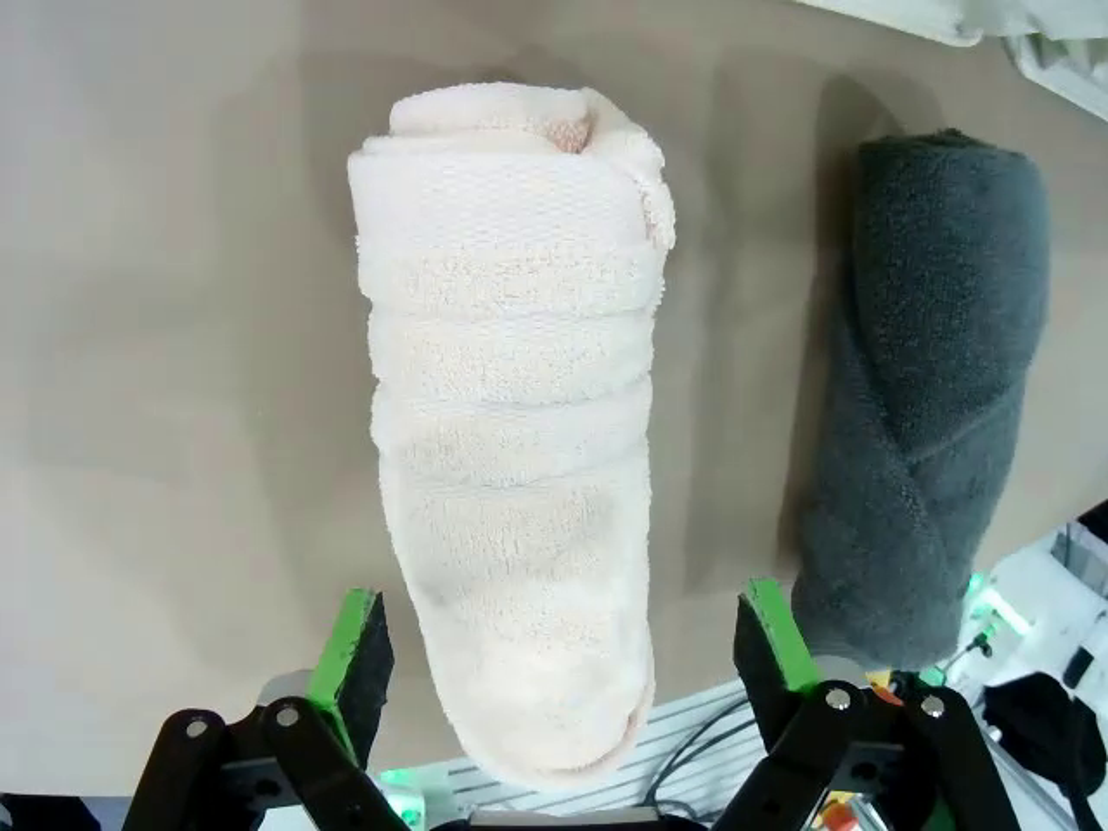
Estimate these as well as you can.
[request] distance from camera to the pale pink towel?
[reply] 14.1 centimeters
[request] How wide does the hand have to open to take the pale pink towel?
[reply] 6.8 centimeters
